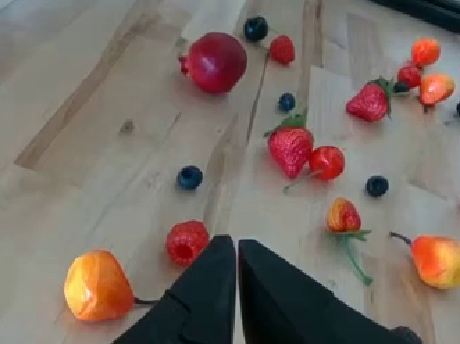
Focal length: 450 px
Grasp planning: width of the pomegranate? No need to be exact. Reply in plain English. The estimated width of the pomegranate is 2 inches.
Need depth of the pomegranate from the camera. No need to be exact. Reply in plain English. The scene depth at the pomegranate is 14 inches.
